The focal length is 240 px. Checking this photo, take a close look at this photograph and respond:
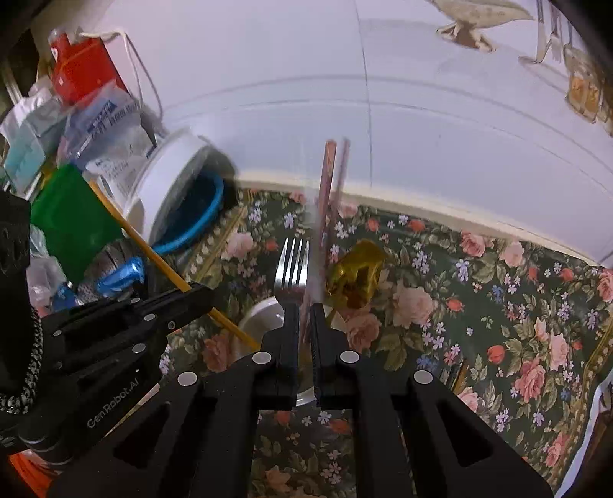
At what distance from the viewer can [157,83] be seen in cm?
25.8

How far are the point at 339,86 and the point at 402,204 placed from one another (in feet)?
0.561

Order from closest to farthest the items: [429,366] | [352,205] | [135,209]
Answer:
[429,366]
[135,209]
[352,205]

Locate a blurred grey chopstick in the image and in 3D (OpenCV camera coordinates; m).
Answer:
(318, 274), at (0.013, 0.015, 0.164)

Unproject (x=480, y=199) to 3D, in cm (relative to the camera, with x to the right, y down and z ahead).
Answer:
(22.9, -6.9, 23.0)

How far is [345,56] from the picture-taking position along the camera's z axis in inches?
6.61

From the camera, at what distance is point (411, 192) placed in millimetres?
282

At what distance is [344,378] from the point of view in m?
0.073

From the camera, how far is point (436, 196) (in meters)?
0.266

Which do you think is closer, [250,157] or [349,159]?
[349,159]

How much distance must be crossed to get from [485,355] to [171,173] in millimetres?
439

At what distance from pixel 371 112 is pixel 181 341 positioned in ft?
1.240

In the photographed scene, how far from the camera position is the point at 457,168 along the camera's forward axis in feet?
0.712

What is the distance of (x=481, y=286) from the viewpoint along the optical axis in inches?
9.42

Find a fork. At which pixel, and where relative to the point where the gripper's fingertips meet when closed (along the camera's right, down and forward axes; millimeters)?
(292, 264), offset (-6, -28, 55)

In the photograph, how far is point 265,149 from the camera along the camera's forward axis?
12.82 inches

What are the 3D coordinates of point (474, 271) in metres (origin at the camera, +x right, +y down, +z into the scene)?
(0.230, 0.023, 0.249)

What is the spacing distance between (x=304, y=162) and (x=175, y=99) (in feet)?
0.795

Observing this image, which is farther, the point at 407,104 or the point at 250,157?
the point at 250,157
